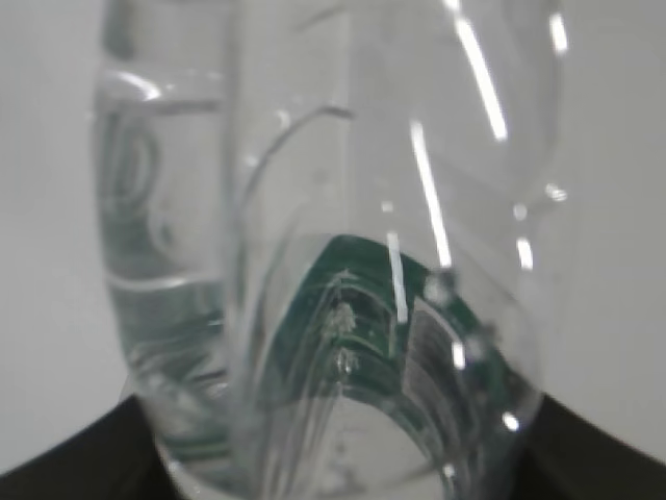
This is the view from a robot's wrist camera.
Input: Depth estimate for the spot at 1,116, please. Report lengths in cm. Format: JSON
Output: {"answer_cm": 33.2}
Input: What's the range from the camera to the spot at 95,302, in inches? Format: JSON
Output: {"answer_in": 17.6}
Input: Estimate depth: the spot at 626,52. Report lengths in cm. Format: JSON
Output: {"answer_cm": 35.0}
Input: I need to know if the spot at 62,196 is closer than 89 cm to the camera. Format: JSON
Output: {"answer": true}
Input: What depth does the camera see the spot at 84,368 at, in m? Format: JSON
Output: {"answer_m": 0.441}
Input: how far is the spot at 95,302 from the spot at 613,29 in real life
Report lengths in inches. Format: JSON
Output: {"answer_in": 18.0}
